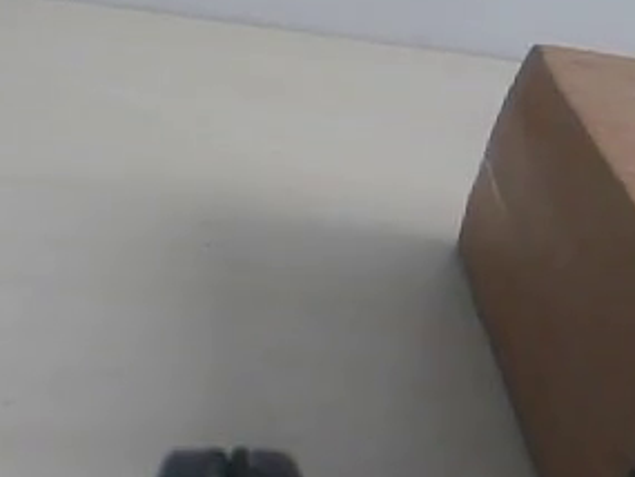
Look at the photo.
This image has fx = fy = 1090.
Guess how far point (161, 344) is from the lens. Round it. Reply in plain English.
About 41 cm.
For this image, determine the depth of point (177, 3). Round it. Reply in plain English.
Somewhere near 67 cm.
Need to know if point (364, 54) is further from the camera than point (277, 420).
yep
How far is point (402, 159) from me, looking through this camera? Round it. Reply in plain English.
That's 58 cm.
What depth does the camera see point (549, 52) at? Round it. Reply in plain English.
45 cm from the camera.
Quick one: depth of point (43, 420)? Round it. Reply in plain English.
I'd estimate 37 cm.
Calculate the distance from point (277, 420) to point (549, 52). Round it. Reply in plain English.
About 19 cm apart.
